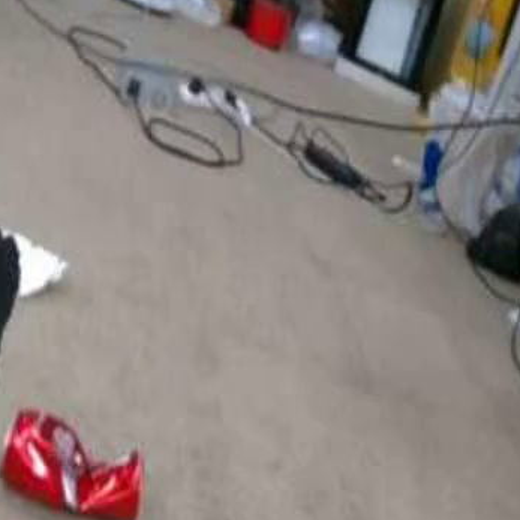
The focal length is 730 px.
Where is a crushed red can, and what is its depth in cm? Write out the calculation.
Location: (47, 466)
Edges: (8, 442), (140, 499)
Apparent size = sqrt((140 - 8)^2 + (499 - 442)^2) = 144 px
Actual size ≈ 12.4 cm
Depth = focal length * actual size / apparent size = 730 * 12.4 / 144 = 62.9 cm
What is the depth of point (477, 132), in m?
2.02
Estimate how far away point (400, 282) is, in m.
1.55
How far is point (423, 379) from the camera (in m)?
1.22
